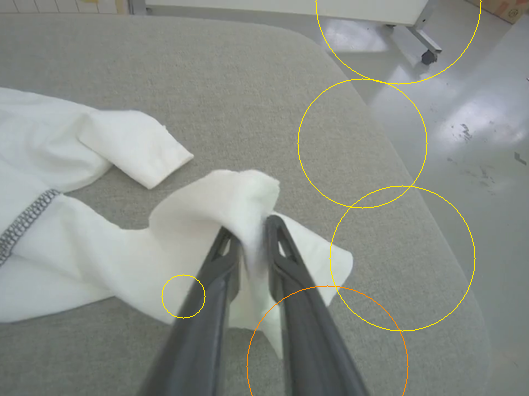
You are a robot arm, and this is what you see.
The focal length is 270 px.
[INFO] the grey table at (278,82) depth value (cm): 31
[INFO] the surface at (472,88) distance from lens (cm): 118
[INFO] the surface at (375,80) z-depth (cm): 108
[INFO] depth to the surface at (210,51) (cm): 30
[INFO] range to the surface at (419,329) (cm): 19
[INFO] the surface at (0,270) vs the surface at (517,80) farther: surface at (517,80)
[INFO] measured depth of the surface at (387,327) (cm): 19
